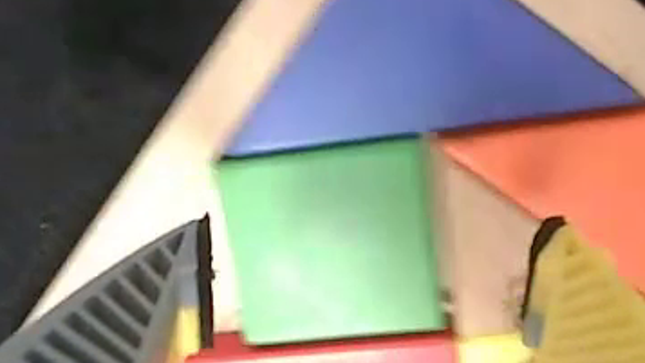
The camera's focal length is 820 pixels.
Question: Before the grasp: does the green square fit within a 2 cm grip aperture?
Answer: no

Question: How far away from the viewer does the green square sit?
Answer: 14.0 cm

